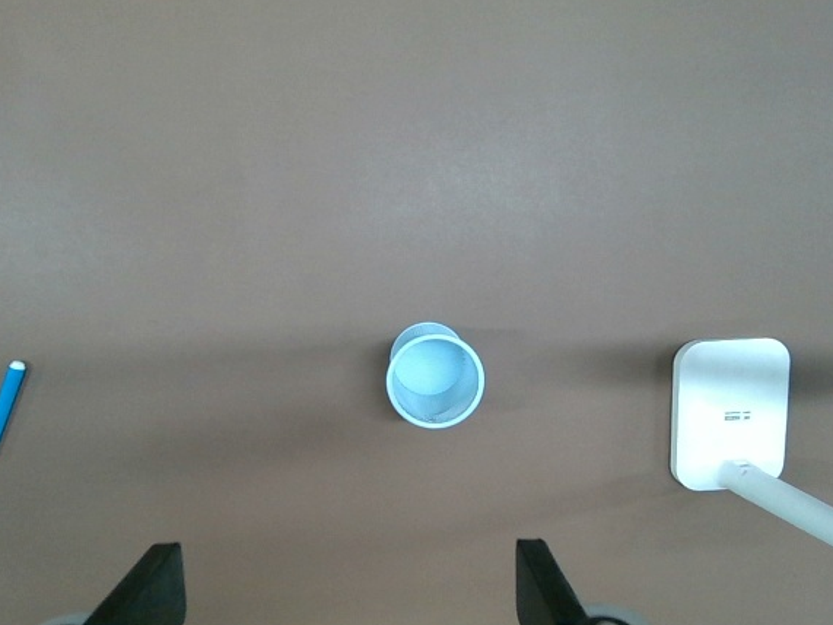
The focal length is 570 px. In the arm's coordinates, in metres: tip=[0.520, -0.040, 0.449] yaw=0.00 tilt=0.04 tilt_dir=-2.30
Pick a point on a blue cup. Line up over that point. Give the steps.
Blue cup: pixel (435, 378)
Spot straight below the gripper: (386, 339)
Error right in the picture: about 0.051 m
Error up in the picture: about -0.039 m
Picture right, in the arm's axes = (cos(yaw), sin(yaw)) = (cos(0.00), sin(0.00)) = (1.000, 0.000)
Picture up, in the arm's axes = (-sin(yaw), cos(yaw)) = (0.000, 1.000)
Move = error right * picture right + error up * picture up = 0.051 * (1.000, 0.000) + (-0.039) * (0.000, 1.000) = (0.051, -0.039) m
Target = tip + move = (0.520, -0.040) + (0.051, -0.039) = (0.571, -0.079) m
Distance to move = sqrt(0.051^2 + (-0.039)^2) = 0.064 m
Already lined up (within 0.02 m)? 0.064 >= 0.02, so no
